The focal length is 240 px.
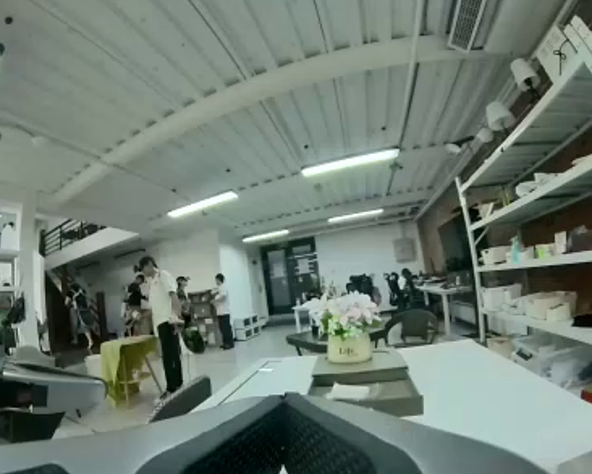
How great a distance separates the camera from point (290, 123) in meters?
2.806

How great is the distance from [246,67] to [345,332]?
7.391 ft

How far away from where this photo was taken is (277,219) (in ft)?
18.624

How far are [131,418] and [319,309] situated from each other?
102.21 inches

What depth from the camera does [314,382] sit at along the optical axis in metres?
0.540

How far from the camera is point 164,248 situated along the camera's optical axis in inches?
211.29

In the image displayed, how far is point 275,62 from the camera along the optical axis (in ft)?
6.352

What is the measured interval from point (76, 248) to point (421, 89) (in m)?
7.619

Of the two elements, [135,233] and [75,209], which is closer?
[75,209]

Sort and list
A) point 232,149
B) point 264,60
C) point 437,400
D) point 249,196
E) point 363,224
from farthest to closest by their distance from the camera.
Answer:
point 363,224, point 249,196, point 232,149, point 264,60, point 437,400

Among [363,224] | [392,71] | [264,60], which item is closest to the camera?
[264,60]

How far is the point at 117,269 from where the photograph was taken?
503.1 centimetres

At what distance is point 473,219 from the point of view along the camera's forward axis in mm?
2381

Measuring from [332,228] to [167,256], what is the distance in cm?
389.6

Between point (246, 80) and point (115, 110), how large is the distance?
1298 mm

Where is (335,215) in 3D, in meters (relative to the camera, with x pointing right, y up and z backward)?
(0.895, 0.484, -5.556)

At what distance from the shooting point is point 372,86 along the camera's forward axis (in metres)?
2.340

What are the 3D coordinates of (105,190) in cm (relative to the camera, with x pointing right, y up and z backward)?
(-286.6, 81.1, -317.2)

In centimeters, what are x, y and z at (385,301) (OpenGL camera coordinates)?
(198.6, -137.8, -508.5)

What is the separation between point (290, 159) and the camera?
3594 millimetres

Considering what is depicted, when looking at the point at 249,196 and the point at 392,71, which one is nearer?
the point at 392,71

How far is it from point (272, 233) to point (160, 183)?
2.642m
